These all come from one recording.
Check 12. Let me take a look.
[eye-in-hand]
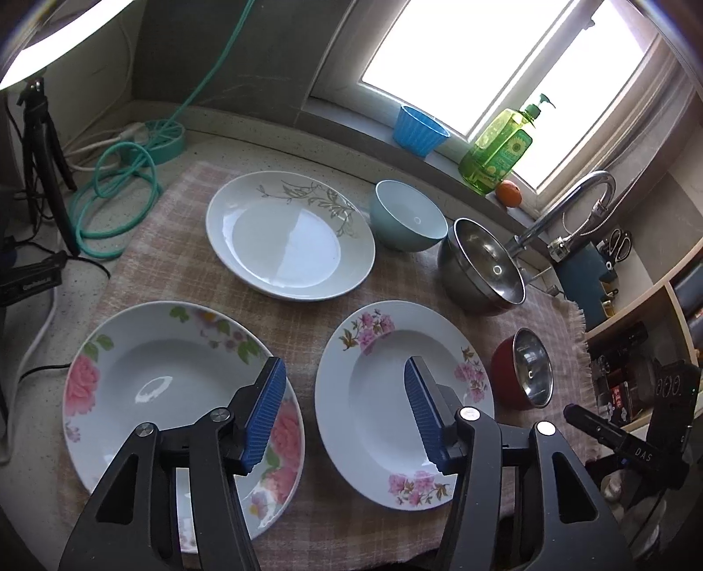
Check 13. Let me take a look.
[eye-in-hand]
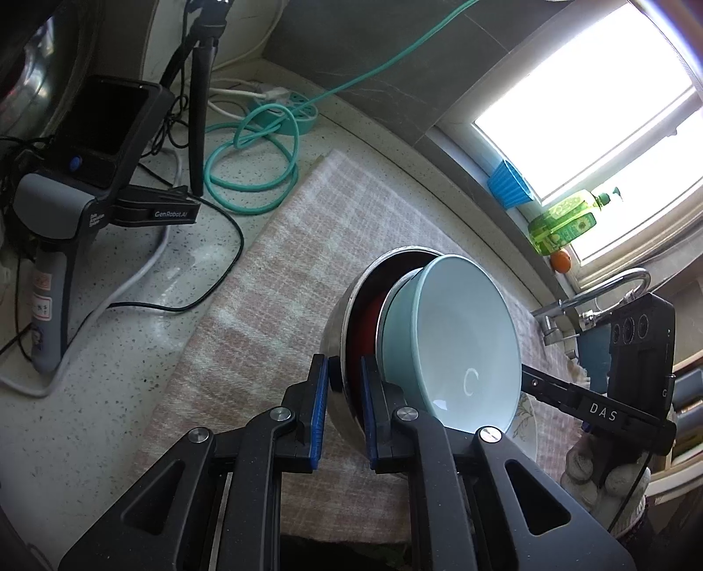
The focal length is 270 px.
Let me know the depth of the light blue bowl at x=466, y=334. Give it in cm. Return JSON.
{"answer_cm": 14.5}
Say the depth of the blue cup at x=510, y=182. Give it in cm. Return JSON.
{"answer_cm": 45.0}
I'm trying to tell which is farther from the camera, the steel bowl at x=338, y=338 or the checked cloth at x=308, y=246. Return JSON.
{"answer": "checked cloth"}
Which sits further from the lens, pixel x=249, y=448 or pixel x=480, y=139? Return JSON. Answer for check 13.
{"answer": "pixel x=480, y=139"}
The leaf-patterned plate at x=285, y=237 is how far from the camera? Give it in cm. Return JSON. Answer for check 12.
{"answer_cm": 28.5}
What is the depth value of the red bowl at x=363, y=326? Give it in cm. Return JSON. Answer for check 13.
{"answer_cm": 12.5}
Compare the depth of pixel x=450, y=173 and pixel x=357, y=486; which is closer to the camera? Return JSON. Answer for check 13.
{"answer": "pixel x=357, y=486"}
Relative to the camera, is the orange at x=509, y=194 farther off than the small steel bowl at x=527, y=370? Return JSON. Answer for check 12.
{"answer": true}
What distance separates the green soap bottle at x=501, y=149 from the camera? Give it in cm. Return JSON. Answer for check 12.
{"answer_cm": 42.6}
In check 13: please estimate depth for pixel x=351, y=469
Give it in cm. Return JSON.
{"answer_cm": 19.5}
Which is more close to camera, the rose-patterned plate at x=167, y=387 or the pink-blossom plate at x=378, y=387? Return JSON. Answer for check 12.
{"answer": "rose-patterned plate"}
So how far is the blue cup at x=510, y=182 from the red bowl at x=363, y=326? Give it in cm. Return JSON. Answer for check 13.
{"answer_cm": 52.1}
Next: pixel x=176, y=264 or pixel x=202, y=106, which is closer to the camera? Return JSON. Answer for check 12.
{"answer": "pixel x=176, y=264"}
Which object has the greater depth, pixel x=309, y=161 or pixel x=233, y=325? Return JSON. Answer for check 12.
{"answer": "pixel x=309, y=161"}
